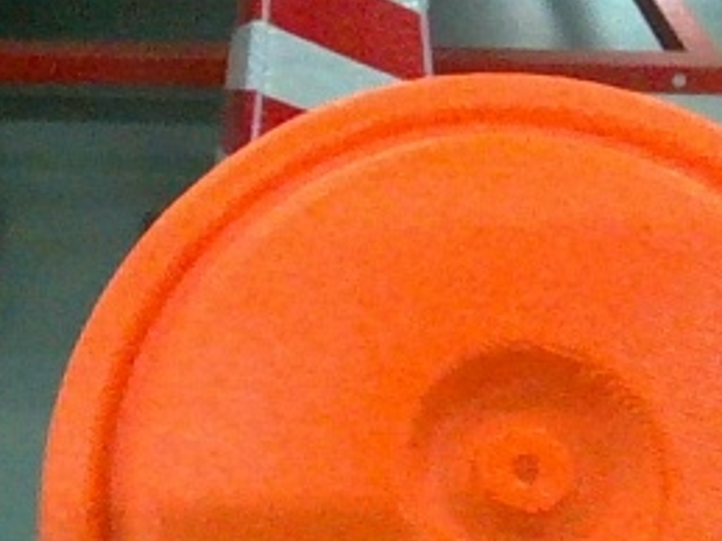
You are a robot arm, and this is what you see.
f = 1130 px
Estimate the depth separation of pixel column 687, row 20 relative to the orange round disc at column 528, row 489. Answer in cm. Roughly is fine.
141
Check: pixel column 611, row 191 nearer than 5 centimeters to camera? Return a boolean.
false
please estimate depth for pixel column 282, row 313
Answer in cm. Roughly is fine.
6
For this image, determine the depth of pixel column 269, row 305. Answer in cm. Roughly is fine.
6
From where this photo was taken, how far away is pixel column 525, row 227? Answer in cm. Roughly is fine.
6
